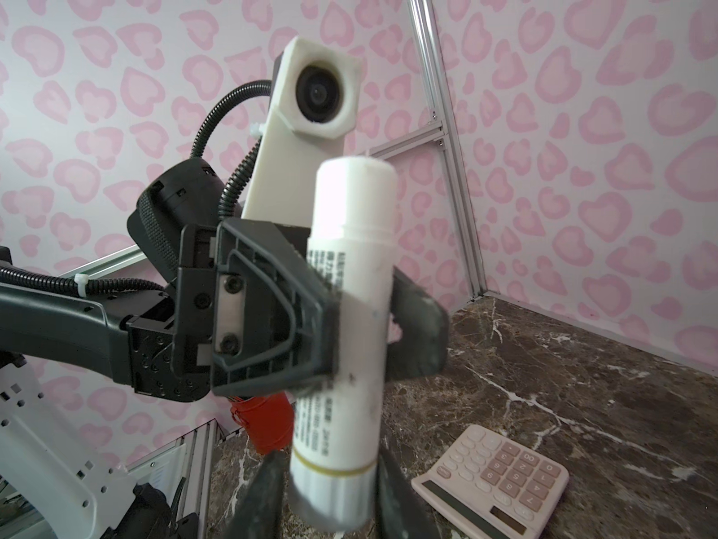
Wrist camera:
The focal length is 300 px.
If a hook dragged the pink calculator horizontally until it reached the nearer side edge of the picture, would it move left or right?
right
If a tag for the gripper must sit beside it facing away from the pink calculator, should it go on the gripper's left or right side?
left
